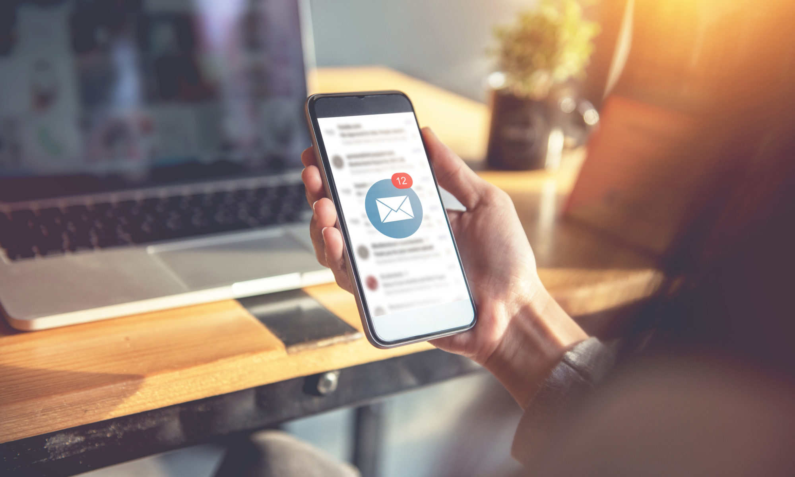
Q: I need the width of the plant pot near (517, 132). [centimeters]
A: 7 centimeters.
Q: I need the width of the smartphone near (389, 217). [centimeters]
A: 6 centimeters.
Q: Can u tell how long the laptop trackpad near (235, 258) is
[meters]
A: 0.11 meters.
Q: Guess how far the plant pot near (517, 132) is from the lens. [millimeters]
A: 690 millimeters.
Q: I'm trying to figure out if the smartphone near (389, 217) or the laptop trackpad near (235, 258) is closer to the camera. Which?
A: The smartphone.
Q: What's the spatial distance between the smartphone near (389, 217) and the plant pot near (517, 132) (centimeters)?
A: 33 centimeters.
